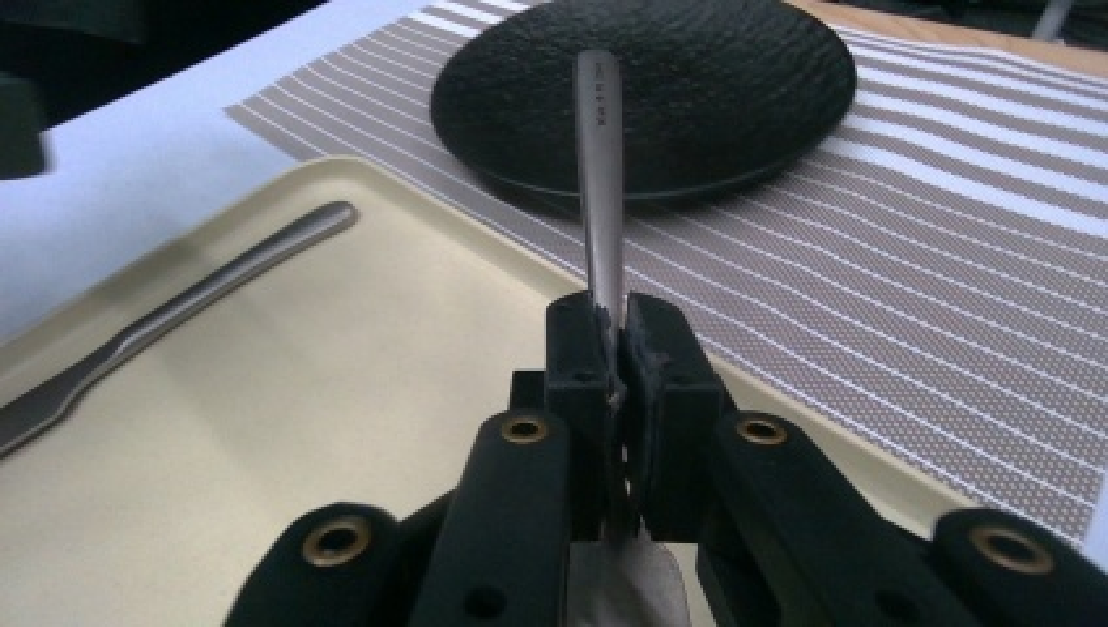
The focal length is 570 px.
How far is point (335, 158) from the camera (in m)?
0.281
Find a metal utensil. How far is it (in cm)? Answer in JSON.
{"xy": [597, 171], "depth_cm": 11.4}
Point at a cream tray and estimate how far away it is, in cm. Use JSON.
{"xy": [325, 432], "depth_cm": 19.4}
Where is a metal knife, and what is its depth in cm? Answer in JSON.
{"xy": [168, 320], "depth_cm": 23.2}
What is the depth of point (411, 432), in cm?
19.0
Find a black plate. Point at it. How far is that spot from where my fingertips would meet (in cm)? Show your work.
Where the fingertips would meet: pixel (598, 346), depth ≈ 11.2 cm
Black plate: pixel (654, 90), depth ≈ 29.9 cm
Forward = object depth - fingertip depth = 29.9 - 11.2 = 18.7 cm
Right of the fingertips ≈ 4.5 cm
Down from the fingertips ≈ -12.4 cm
Total distance = √(forward² + right² + down²) = √(18.7² + 4.5² + (-12.4)²) = 22.9 cm
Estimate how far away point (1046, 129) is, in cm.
25.4
